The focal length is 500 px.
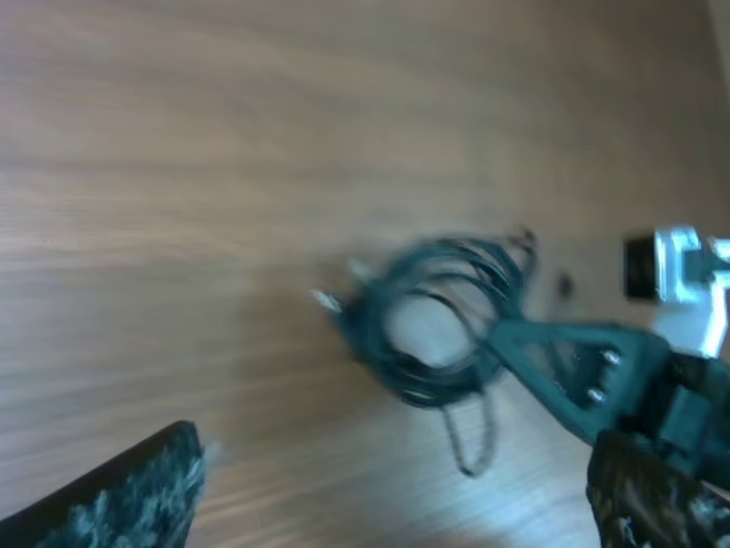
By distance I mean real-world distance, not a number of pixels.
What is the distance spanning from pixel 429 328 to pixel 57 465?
242 millimetres

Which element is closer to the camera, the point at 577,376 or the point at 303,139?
the point at 577,376

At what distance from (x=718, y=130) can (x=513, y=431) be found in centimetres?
59.8

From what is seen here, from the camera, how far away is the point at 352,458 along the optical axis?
0.329 metres

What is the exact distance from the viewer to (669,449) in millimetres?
215

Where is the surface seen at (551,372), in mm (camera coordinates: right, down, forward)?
(98, 52, 252)

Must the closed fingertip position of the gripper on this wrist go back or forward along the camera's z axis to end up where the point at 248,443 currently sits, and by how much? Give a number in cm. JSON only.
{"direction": "forward", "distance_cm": 20.4}

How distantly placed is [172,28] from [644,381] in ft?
1.109

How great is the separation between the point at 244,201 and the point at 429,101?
18.7 centimetres

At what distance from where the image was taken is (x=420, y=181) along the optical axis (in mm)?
393

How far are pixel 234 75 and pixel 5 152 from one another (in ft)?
0.447

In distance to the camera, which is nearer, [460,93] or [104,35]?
[104,35]

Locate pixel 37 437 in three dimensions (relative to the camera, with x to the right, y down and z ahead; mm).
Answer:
(-159, 80, 251)

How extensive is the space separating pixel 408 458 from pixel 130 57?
313 millimetres

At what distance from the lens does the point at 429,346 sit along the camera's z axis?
0.373 m

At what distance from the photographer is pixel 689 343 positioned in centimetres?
24.4

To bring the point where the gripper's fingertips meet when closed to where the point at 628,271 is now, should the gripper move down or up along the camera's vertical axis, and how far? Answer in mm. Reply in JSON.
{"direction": "up", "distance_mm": 35}

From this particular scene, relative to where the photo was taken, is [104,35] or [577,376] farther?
[104,35]

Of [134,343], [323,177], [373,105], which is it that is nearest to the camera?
[134,343]

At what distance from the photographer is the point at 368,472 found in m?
0.333

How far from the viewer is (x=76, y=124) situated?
280 millimetres

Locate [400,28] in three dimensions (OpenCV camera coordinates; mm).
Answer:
(30, -203, 405)

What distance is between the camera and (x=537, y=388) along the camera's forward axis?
0.244 metres

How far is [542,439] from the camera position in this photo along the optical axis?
41.8 cm

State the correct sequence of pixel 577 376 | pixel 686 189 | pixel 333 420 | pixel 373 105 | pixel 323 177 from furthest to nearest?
pixel 686 189 > pixel 373 105 > pixel 323 177 > pixel 333 420 > pixel 577 376

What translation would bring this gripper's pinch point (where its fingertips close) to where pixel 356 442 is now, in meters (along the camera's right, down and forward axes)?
(-0.012, 0.079, 0.237)

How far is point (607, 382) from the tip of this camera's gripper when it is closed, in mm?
182
